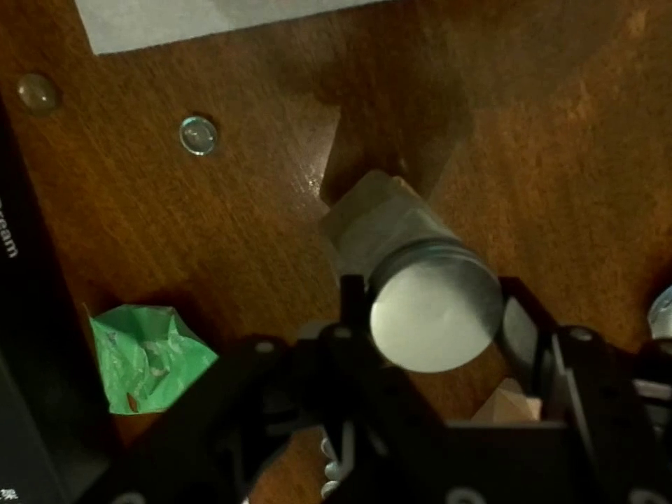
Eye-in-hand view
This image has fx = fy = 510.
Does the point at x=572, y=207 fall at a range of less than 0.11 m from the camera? No
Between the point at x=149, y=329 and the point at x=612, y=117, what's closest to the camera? The point at x=612, y=117
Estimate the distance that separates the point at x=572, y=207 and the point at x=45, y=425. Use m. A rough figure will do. ~0.30 m
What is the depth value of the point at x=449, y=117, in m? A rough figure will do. ~0.25 m
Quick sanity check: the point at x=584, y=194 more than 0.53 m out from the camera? No
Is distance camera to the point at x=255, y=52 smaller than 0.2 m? No
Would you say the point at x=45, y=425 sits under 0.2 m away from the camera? No
